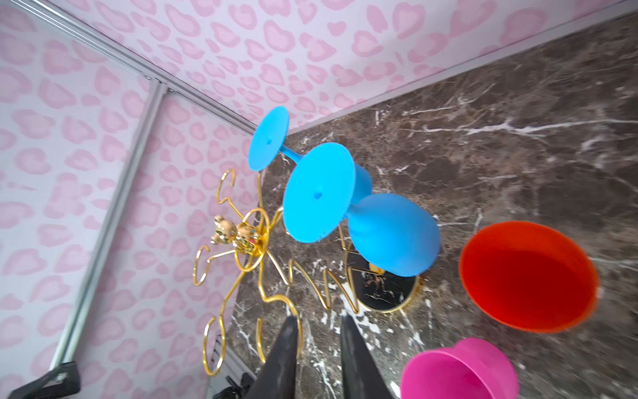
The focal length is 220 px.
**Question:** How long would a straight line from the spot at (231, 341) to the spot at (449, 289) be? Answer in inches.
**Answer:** about 27.5 inches

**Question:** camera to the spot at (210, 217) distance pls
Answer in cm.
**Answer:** about 80.2 centimetres

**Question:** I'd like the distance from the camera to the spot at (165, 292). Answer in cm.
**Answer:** about 70.6 centimetres

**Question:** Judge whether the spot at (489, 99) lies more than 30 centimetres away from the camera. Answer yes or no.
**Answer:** yes

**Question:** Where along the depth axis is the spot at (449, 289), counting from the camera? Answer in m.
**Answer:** about 0.356 metres

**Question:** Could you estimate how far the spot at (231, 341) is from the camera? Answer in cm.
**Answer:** about 74.2 centimetres

